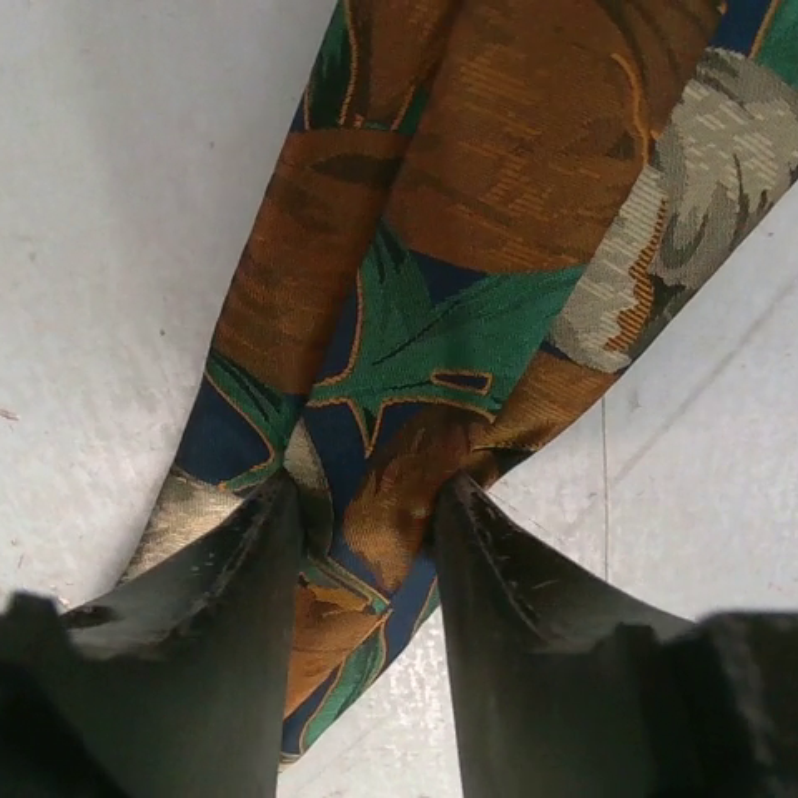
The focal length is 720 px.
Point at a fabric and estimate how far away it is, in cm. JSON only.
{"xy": [546, 148], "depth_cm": 10.2}
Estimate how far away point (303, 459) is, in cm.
13.4
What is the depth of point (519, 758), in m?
0.069
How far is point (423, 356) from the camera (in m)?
0.119
